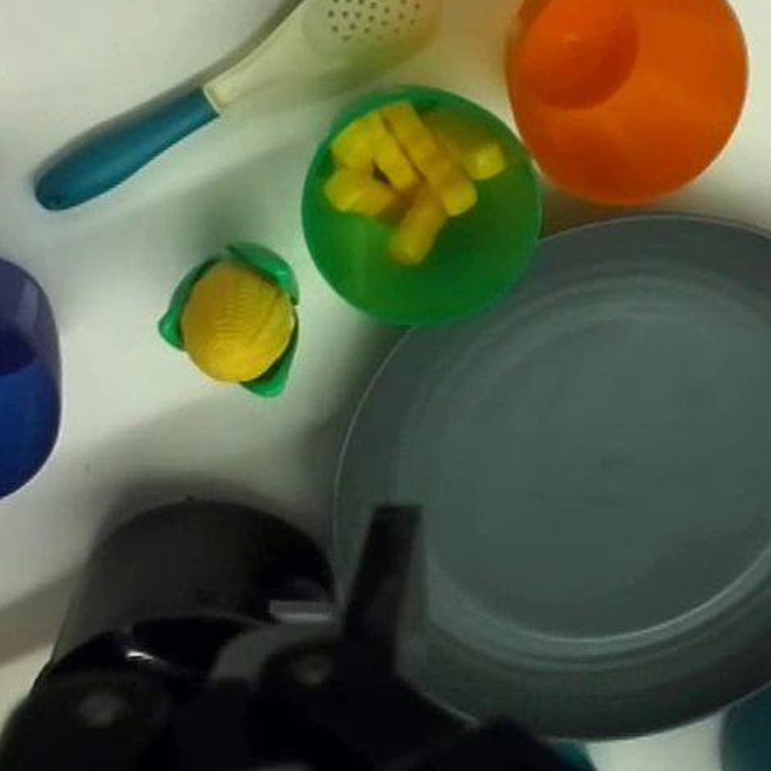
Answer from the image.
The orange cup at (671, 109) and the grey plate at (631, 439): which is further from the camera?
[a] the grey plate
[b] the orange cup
[a]
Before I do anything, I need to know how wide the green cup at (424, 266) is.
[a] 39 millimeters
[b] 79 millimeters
[b]
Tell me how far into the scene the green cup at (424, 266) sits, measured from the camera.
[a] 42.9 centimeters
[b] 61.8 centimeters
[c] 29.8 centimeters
[a]
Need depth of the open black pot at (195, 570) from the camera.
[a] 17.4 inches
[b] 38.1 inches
[a]
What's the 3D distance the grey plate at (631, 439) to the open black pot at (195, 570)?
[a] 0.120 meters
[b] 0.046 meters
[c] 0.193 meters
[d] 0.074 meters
[c]
